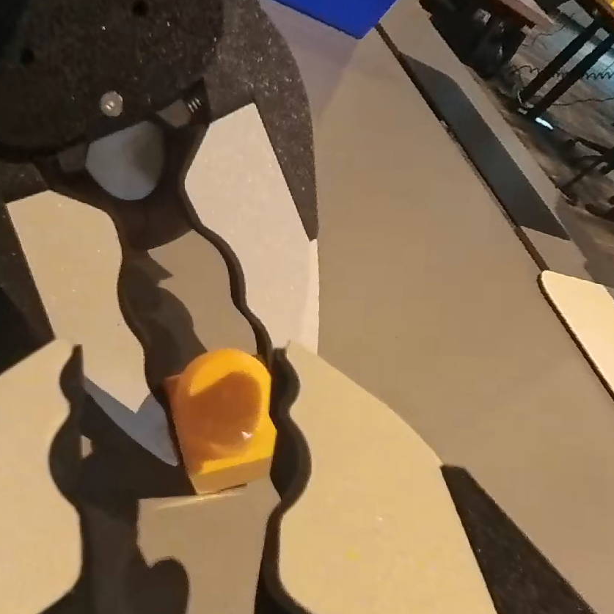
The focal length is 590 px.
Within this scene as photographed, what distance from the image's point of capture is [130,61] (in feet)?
0.499

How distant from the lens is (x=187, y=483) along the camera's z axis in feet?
0.644

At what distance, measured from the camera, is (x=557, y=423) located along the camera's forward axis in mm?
396

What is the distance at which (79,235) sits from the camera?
0.157 metres

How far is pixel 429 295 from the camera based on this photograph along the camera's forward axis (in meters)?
0.399

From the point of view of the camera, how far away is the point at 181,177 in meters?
0.163

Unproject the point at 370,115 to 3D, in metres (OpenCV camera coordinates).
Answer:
(0.042, -0.153, 0.541)

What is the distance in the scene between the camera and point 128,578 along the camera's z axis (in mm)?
161

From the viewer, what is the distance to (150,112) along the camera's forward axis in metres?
0.157

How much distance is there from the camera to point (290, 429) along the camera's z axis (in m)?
0.097
